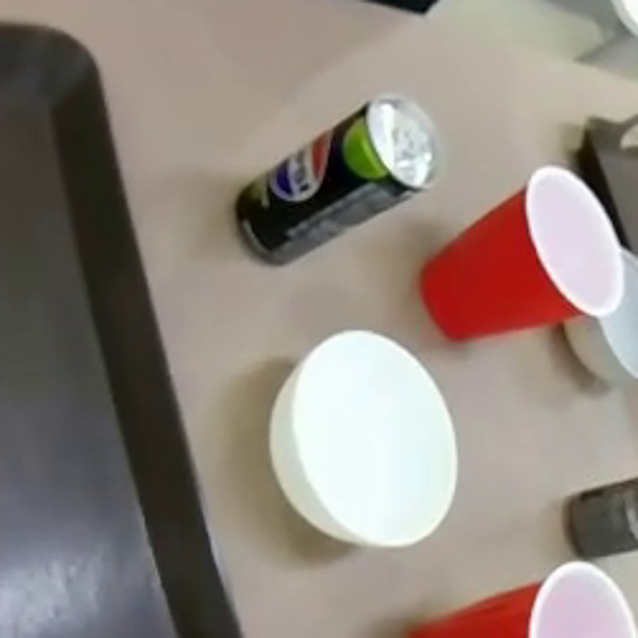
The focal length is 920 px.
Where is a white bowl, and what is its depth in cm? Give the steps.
Location: (359, 433)
Opposite edges: (363, 331), (363, 545)
Size in the image = 545 - 331 = 214 px
Physical size ≈ 11.1 cm
Depth = focal length × physical size / size in the image = 920 × 11.1 / 214 = 47.7 cm
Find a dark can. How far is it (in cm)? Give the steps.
Location: (372, 161)
Opposite edges: (313, 142), (363, 219)
Size in the image = √((363 - 313)² + (219 - 142)²) = 92 px
Physical size ≈ 4.6 cm
Depth = focal length × physical size / size in the image = 920 × 4.6 / 92 = 46.0 cm
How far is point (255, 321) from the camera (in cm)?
48.9
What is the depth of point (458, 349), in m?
0.610
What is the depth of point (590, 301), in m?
0.545
